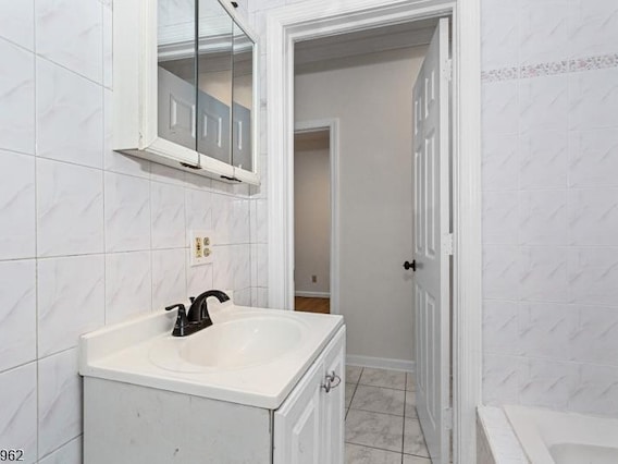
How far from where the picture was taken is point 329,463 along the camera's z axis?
0.98 meters

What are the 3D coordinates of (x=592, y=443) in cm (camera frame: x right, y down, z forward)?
(97, 73, 110)

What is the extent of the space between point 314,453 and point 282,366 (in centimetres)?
30

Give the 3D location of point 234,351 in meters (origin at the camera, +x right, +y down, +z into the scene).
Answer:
(-0.25, 0.40, 1.10)

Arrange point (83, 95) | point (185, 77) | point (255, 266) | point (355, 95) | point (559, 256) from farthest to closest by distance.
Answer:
point (355, 95) → point (255, 266) → point (559, 256) → point (185, 77) → point (83, 95)

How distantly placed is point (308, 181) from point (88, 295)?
15.2ft

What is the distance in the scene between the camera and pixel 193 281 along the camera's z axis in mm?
1164

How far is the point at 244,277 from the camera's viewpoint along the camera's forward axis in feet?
4.93

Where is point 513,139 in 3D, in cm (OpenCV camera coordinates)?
(80, -36, 126)

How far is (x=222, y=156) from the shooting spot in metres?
1.23

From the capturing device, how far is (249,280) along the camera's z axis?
155cm

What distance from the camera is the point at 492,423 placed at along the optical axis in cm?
120

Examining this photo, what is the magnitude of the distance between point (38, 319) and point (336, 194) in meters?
2.25

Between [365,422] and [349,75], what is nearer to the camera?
[365,422]

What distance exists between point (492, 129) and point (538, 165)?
8.7 inches

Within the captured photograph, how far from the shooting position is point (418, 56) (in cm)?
249

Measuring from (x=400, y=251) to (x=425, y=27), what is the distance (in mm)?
1572

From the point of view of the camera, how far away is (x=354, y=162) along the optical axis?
8.78 feet

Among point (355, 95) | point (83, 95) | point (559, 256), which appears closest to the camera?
point (83, 95)

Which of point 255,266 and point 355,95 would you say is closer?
point 255,266

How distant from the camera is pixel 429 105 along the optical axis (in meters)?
1.67

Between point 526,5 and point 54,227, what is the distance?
1.73 metres

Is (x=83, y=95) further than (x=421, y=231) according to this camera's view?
No
